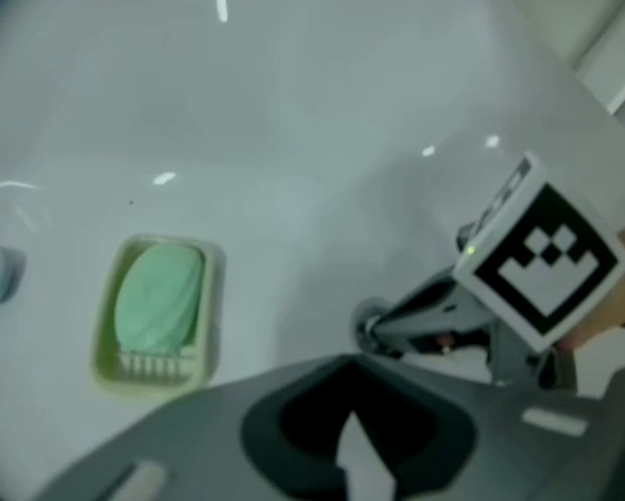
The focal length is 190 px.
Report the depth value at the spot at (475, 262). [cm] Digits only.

7.0

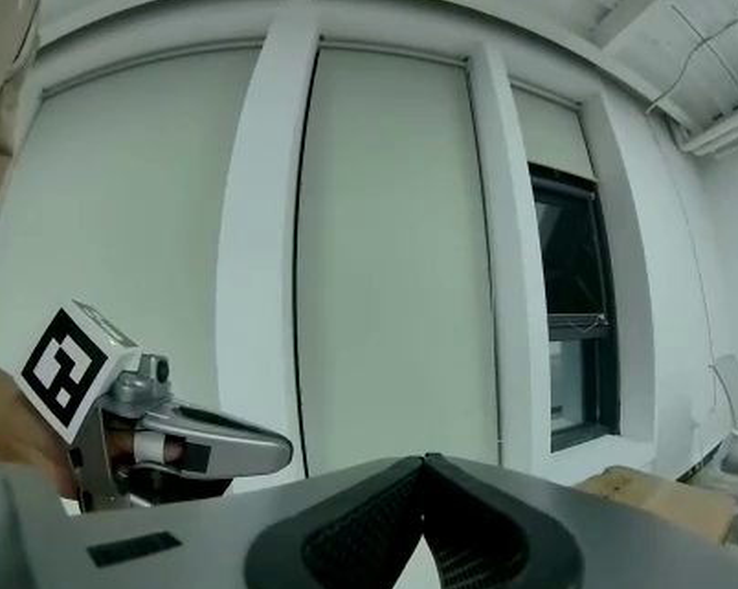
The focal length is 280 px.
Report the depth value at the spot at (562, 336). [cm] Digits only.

115.0

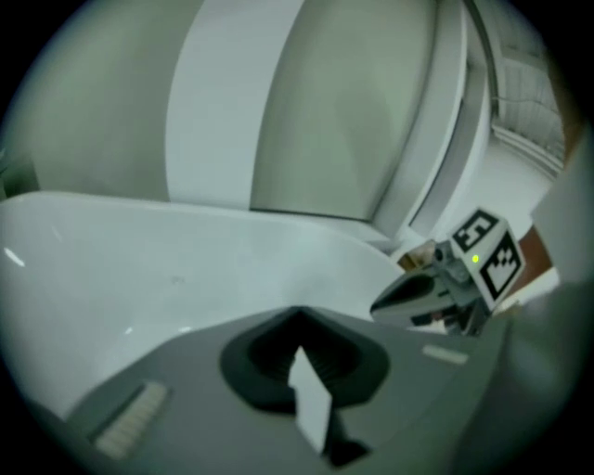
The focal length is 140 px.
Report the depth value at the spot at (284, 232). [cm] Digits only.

37.8

